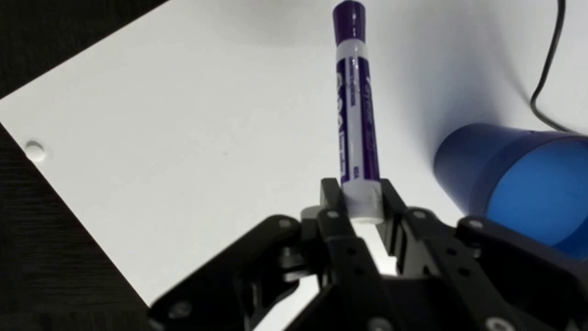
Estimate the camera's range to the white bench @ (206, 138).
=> 24.2 centimeters
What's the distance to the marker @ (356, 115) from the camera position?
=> 16.8 centimeters
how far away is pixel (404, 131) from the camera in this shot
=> 24.6 centimeters
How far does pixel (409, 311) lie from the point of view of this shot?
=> 8.3 centimeters
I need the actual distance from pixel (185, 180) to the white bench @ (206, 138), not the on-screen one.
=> 3.7 centimeters
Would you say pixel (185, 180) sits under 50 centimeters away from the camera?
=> yes
